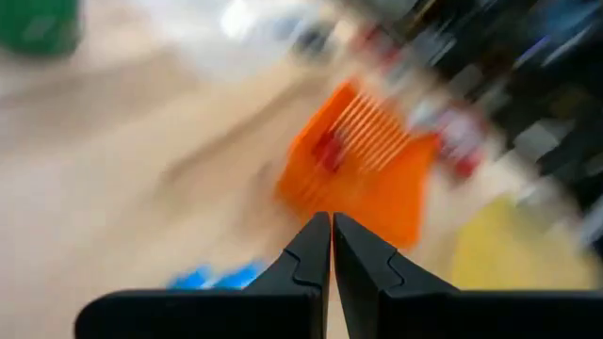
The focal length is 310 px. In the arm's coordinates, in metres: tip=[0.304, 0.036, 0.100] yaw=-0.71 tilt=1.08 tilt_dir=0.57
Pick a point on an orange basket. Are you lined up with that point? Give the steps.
Orange basket: at (359, 163)
Spot straight below the gripper: (232, 301)
Offset right in the picture ≈ 0.113 m
Offset up in the picture ≈ 0.151 m
Picture right, in the arm's axes = (cos(yaw), sin(yaw)) = (cos(-0.71), sin(-0.71)) = (0.758, -0.652)
Picture up, in the arm's axes = (-sin(yaw), cos(yaw)) = (0.652, 0.758)
Move = offset right × picture right + offset up × picture up = 0.113 × (0.758, -0.652) + 0.151 × (0.652, 0.758) = (0.184, 0.041) m
Target = tip + move = (0.304, 0.036) + (0.184, 0.041) = (0.488, 0.077) m
Length of the move = √(0.184² + 0.041²) = 0.189 m
Lined up (within 0.02 m)? 0.189 ≥ 0.02, so no
